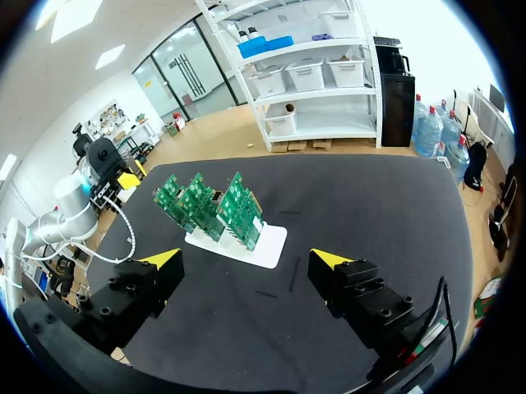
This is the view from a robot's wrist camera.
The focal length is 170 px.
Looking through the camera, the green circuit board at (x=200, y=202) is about 26.7 centimeters away.
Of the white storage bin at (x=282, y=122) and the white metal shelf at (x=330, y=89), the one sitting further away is the white storage bin.
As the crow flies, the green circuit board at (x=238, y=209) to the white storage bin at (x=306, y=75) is 130.5 centimeters.
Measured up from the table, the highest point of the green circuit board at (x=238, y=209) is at 13.7 centimeters.
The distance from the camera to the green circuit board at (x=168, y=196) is 29.3 centimeters.
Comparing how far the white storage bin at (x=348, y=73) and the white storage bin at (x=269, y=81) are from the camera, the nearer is the white storage bin at (x=348, y=73).
